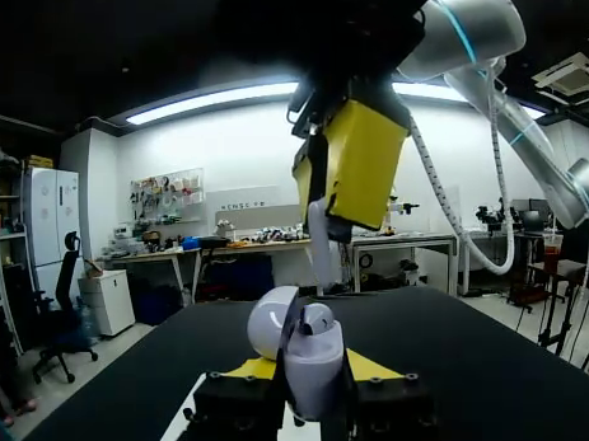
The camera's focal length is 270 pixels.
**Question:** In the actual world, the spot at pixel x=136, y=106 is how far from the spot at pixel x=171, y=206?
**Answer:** They're about 1.444 m apart.

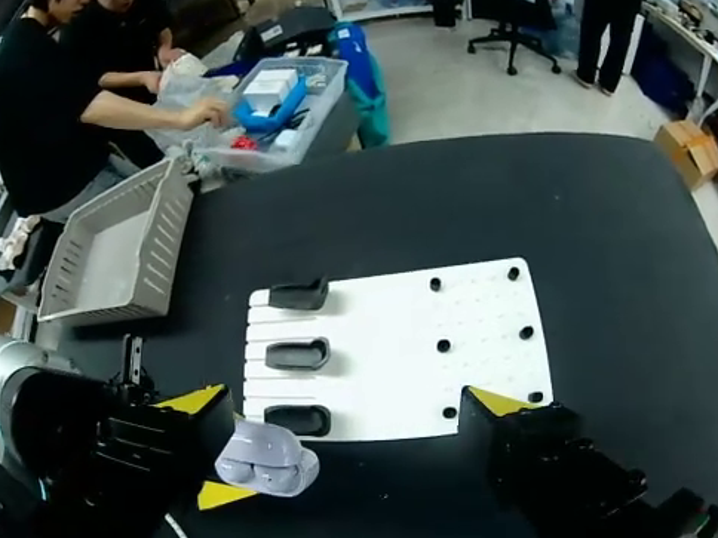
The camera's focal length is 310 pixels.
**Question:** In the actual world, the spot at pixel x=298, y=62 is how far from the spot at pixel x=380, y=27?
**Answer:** They're about 2.345 m apart.

